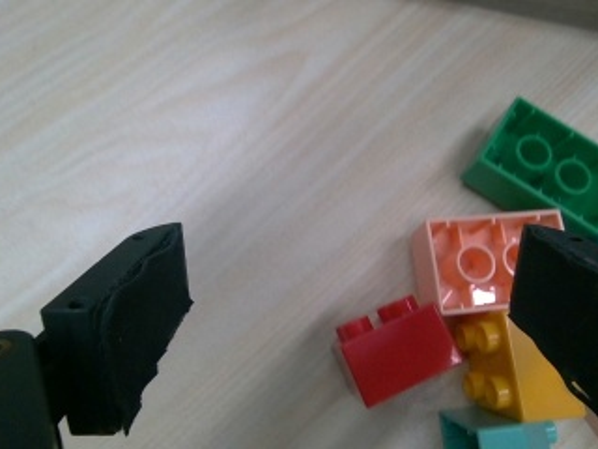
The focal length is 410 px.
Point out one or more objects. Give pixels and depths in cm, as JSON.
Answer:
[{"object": "red brick", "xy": [395, 354], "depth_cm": 12.1}, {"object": "peach brick", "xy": [469, 260], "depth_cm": 13.6}, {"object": "yellow brick", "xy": [490, 373], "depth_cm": 12.7}, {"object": "green brick", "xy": [548, 167], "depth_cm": 15.1}]

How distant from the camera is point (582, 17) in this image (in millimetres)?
184

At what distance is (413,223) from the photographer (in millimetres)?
160

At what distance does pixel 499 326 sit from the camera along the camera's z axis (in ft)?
0.40

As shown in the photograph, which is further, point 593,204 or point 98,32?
point 98,32

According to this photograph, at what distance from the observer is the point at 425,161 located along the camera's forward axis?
0.17 metres

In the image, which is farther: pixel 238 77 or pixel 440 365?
pixel 238 77

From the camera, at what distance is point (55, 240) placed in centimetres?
15.7

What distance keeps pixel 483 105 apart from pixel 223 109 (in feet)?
0.37

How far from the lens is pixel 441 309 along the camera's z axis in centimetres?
12.7

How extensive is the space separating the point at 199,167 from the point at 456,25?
13.5 centimetres

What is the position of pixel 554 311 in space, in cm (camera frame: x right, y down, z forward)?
(5.1, 1.7, 7.8)

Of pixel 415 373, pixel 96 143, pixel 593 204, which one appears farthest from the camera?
pixel 96 143

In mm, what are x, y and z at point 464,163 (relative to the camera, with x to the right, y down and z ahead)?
(69, -25, 167)

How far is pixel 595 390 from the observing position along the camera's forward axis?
0.222ft

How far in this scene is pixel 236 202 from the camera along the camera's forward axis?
0.16 meters

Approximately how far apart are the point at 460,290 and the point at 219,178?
3.93 inches

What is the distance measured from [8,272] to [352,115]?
147 mm
